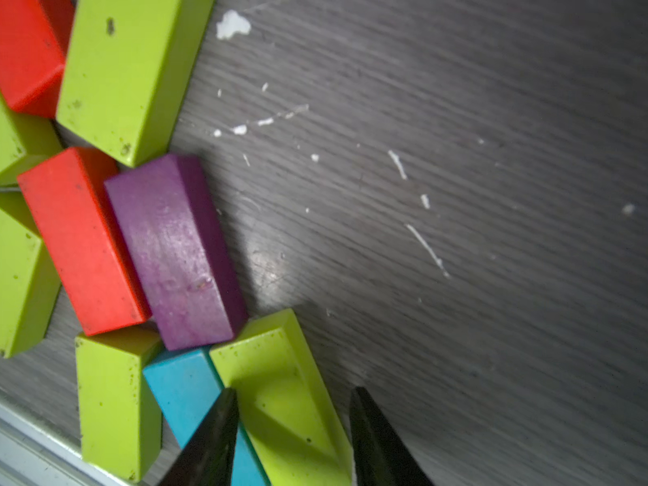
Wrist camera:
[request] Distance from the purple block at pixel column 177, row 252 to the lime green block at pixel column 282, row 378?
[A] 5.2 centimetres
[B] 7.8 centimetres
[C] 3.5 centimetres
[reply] A
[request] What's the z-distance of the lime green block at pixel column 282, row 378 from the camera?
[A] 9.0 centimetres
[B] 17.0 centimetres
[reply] A
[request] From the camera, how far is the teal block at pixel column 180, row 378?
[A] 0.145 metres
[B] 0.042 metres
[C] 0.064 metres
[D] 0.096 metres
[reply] D
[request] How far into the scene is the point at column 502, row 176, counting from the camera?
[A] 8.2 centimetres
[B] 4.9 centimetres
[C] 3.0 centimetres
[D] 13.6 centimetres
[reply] A
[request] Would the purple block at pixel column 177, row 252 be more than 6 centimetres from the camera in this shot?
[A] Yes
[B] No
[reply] A
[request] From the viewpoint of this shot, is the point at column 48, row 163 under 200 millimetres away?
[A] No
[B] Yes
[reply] B
